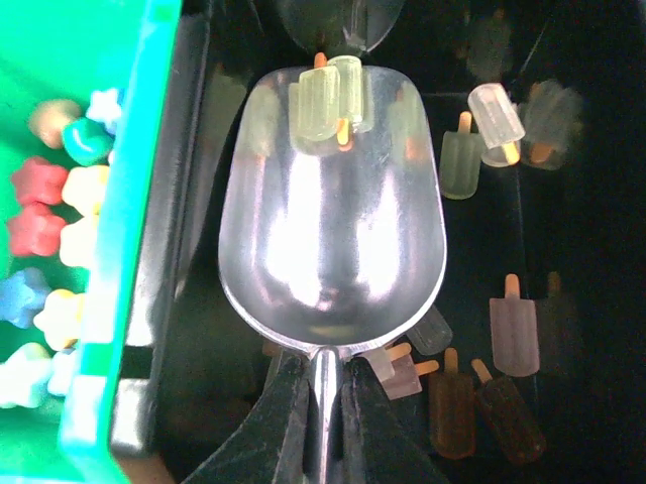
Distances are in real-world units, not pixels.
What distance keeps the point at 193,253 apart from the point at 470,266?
4.09 inches

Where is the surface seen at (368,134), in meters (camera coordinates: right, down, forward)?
(0.014, -0.034, 0.125)

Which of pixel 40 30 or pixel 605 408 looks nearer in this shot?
pixel 605 408

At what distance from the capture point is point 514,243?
151mm

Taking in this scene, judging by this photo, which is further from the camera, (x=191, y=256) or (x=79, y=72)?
(x=79, y=72)

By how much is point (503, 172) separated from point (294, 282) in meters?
0.103

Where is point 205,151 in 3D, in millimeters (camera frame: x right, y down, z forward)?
(-30, -23, 100)

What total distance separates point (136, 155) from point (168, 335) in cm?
4.3

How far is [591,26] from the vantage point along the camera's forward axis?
0.110 meters

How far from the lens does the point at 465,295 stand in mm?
148

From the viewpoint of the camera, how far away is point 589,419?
10.8cm

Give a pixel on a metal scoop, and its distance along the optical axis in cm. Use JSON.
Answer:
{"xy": [333, 232], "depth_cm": 11.4}

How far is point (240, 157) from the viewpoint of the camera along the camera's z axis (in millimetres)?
114

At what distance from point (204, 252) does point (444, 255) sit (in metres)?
0.060

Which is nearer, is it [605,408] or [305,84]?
[605,408]

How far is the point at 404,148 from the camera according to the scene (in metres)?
0.119

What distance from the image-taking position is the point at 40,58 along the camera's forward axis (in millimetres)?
161

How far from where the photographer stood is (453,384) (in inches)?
5.49
